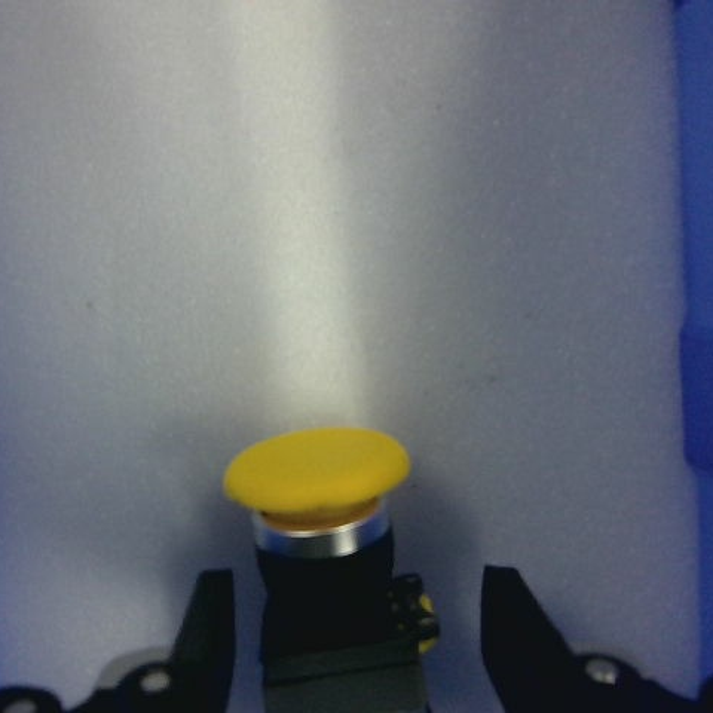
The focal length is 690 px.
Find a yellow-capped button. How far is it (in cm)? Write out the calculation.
Pixel: (314, 474)
Opposite edges: (224, 485), (408, 462)
Apparent span = √((408 - 224)² + (485 - 462)²) = 185 px
Physical span ≈ 3.9 cm
Depth = focal length · physical span / apparent span = 690 · 3.9 / 185 = 14.5 cm
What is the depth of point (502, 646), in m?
0.12
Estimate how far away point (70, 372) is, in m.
0.16
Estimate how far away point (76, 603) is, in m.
0.17
